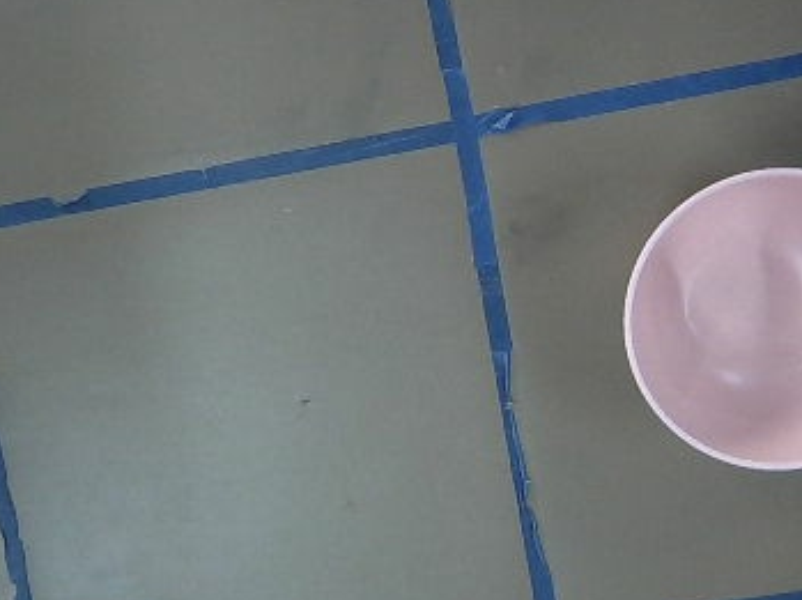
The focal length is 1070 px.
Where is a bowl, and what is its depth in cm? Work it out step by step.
Position in the image: (777, 318)
Edges: (780, 168), (780, 470)
Span in pixels = 470 - 168 = 302 px
Physical span ≈ 11.7 cm
Depth = focal length · physical span / span in pixels = 1070 · 11.7 / 302 = 41.5 cm
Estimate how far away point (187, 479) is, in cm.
48.5
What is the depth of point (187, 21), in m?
0.461
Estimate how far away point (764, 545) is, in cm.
47.3
